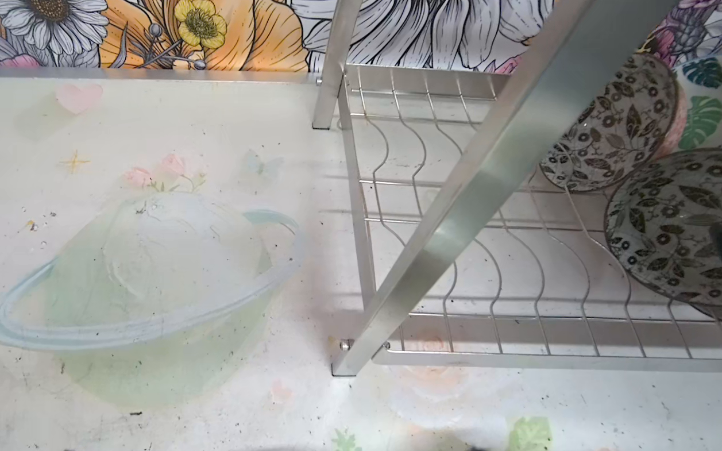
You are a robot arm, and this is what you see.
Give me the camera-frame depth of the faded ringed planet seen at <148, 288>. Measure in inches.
It's 12.1 inches away.
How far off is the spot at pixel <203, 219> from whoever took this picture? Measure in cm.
35.6 centimetres.
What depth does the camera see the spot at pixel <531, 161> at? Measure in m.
Close to 0.137 metres.
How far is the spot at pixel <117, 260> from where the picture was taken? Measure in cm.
It's roughly 31.1 centimetres from the lens.
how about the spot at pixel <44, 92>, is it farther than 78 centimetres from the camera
Nope
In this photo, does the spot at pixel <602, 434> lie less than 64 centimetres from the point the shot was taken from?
Yep
